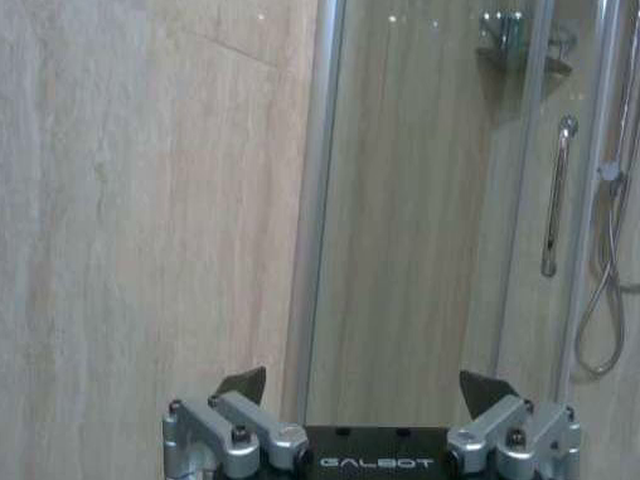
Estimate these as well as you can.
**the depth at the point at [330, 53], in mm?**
724 millimeters

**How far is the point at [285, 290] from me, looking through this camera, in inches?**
29.2 inches

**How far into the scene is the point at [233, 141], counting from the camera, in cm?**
64.4 centimeters

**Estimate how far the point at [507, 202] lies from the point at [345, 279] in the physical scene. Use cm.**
28.5 centimeters

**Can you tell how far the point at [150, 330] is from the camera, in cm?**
58.3 centimeters

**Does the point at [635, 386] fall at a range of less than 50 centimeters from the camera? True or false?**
false

